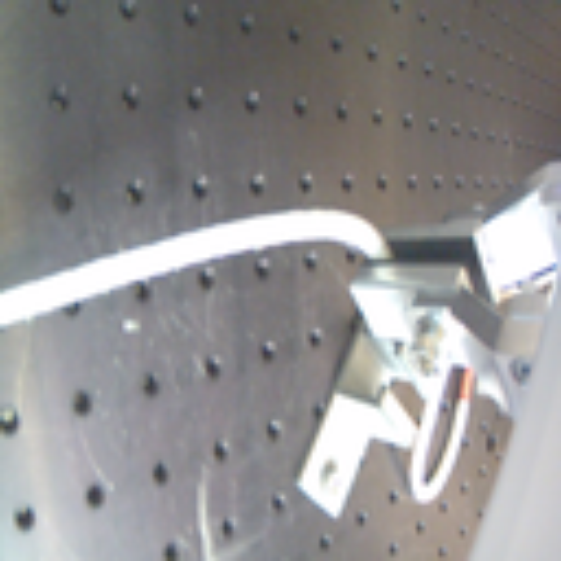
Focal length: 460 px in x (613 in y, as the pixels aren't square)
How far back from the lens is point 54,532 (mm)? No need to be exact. 129
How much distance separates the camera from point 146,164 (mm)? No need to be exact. 148
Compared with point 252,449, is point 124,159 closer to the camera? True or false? True.
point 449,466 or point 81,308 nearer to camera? point 81,308
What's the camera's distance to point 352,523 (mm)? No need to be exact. 209
